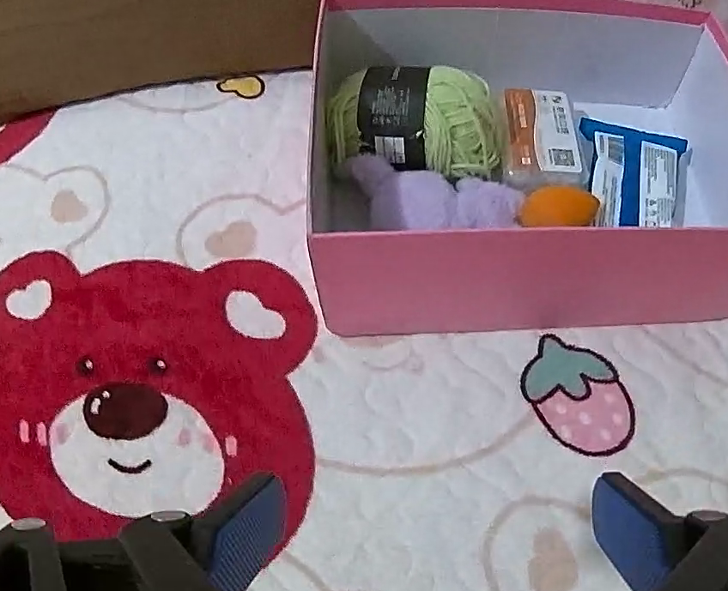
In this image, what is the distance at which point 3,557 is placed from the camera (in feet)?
0.27

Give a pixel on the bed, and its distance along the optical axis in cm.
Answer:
(427, 423), 36.4 cm

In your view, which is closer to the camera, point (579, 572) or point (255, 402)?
point (579, 572)

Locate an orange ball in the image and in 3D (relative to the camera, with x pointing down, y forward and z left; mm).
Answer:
(560, 207), at (-56, 386, -122)

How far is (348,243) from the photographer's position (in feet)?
1.00

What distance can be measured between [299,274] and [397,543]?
0.18 m

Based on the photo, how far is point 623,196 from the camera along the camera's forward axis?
41.0cm

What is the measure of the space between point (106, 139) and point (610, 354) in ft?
1.34

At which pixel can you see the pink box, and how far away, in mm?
(555, 286), 343 mm

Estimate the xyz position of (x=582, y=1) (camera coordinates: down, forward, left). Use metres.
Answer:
(-0.208, 0.396, -0.147)

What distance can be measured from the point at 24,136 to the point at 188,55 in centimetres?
16.2

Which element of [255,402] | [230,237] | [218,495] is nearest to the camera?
[218,495]

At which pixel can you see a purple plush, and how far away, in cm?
(427,204), 38.6 cm

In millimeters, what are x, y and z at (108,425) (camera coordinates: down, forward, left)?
(76, 363, 157)

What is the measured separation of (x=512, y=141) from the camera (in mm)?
423

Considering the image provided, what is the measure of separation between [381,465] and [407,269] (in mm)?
112

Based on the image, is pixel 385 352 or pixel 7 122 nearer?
pixel 385 352

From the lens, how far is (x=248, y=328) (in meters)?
0.40

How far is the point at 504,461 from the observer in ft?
1.14

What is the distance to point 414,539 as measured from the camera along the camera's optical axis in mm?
326

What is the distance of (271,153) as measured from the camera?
0.46 metres
